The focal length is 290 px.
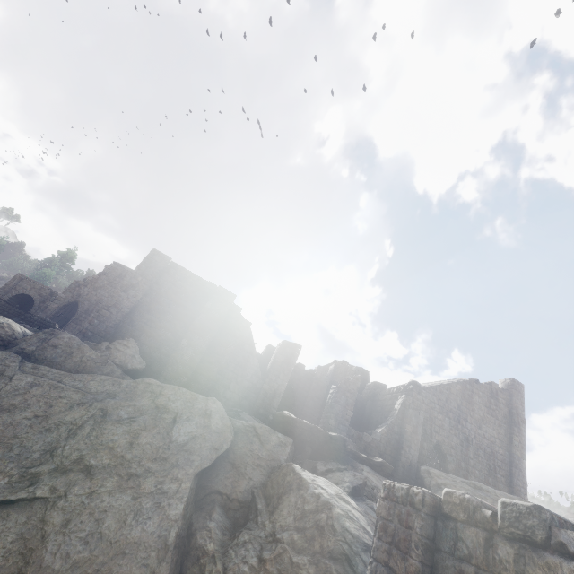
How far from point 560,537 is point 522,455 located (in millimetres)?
25114

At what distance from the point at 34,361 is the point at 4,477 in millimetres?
5034

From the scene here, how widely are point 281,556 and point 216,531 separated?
7.30ft

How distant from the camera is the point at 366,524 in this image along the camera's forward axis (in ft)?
28.6

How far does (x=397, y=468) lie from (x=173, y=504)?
14.7 metres

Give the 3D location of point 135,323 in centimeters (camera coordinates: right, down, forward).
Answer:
(-854, 205, 1622)

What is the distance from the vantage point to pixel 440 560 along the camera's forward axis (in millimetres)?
4625

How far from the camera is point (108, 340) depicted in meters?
15.4

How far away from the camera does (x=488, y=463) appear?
20.7 meters

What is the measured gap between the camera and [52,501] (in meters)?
7.88

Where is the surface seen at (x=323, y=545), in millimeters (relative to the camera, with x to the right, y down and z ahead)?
(933, 6646, 7371)

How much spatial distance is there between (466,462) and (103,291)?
3641 centimetres

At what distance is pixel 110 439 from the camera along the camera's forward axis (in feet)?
31.2

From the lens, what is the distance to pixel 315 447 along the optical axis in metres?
14.0

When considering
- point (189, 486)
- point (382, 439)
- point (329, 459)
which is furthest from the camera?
point (382, 439)

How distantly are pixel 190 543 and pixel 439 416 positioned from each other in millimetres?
18836

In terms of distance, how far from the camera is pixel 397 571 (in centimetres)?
486

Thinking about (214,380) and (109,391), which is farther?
(214,380)

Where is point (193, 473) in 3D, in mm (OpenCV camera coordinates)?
(-3077, 6109, 9422)

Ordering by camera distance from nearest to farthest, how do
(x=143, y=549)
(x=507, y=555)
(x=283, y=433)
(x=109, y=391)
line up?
1. (x=507, y=555)
2. (x=143, y=549)
3. (x=109, y=391)
4. (x=283, y=433)

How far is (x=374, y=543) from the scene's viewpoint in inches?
222

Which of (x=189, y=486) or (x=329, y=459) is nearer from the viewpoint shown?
(x=189, y=486)

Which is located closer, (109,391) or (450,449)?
(109,391)
